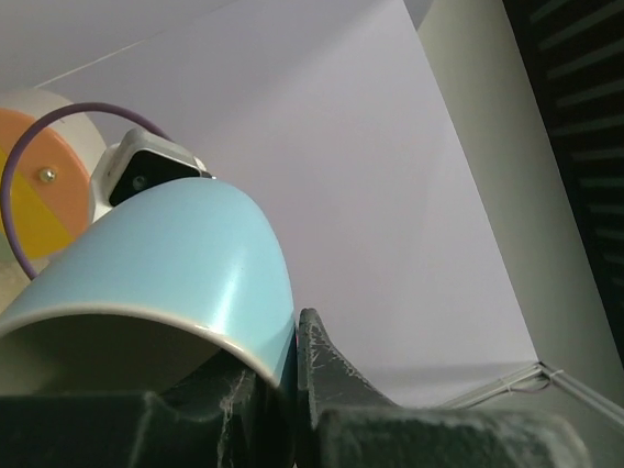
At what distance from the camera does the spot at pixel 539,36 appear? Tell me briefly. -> The distance from the camera to the spot at pixel 539,36 is 224.3 cm.
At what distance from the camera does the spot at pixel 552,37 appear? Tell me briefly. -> The distance from the camera to the spot at pixel 552,37 is 217.7 cm.
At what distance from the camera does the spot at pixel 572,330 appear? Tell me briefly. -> The distance from the camera to the spot at pixel 572,330 is 245.1 cm.
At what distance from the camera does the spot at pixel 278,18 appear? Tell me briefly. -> The distance from the camera to the spot at pixel 278,18 is 92.0 cm.
